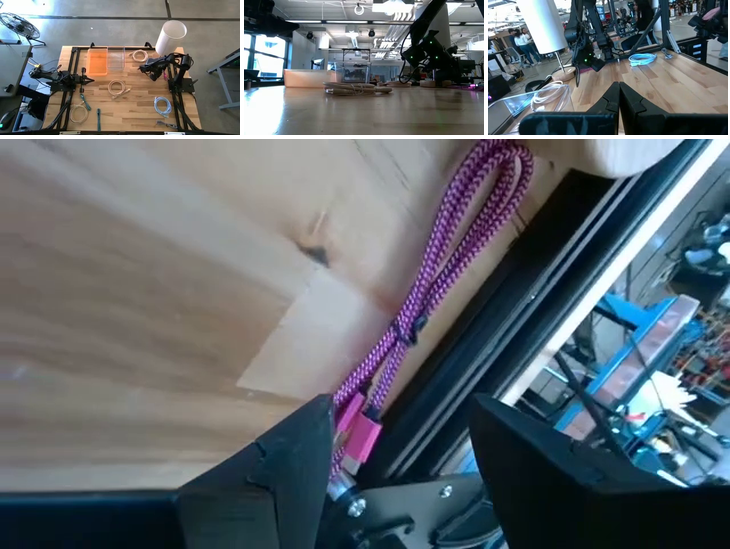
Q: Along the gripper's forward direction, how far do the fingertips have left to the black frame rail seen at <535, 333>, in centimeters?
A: Close to 10.2 centimetres.
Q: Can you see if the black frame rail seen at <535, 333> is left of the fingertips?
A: No.
